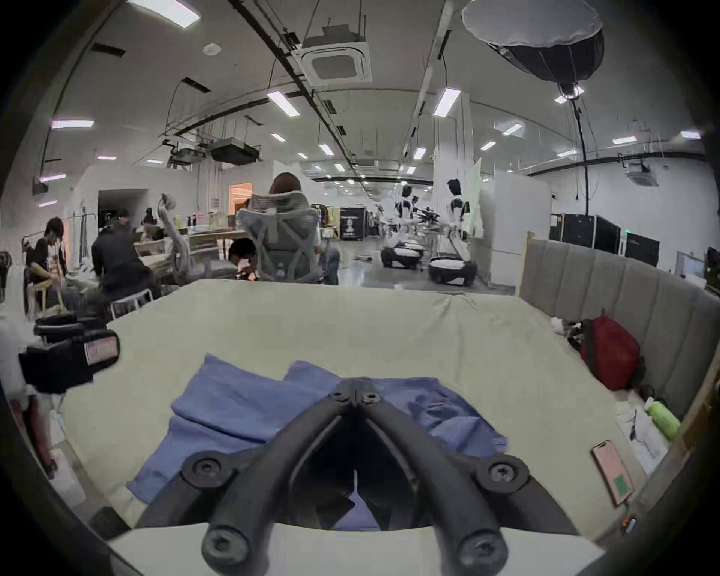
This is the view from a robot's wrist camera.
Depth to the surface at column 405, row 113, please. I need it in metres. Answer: Approx. 5.112 metres
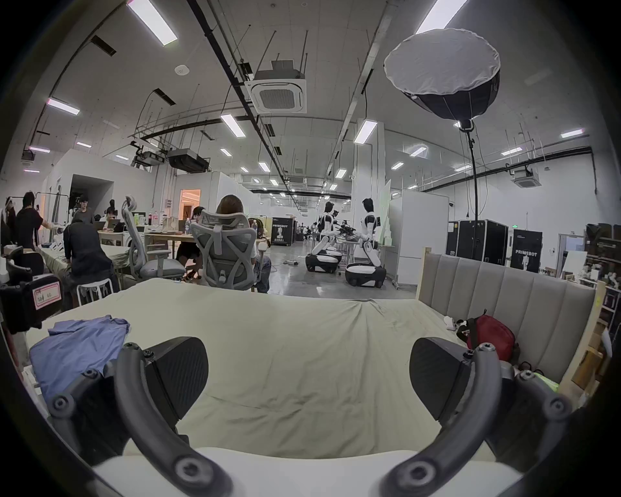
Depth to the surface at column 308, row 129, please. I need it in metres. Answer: Approx. 5.933 metres
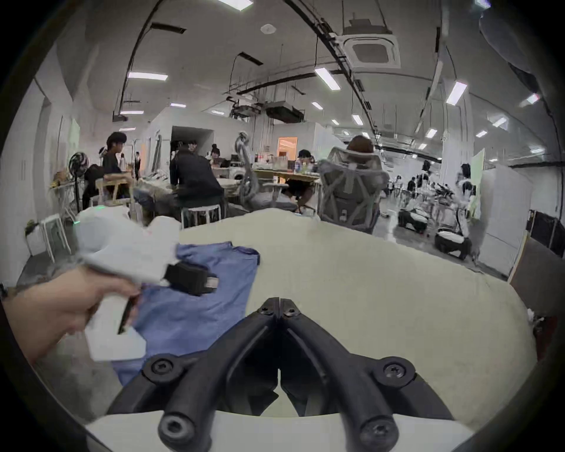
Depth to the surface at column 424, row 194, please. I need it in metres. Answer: Approx. 2.542 metres
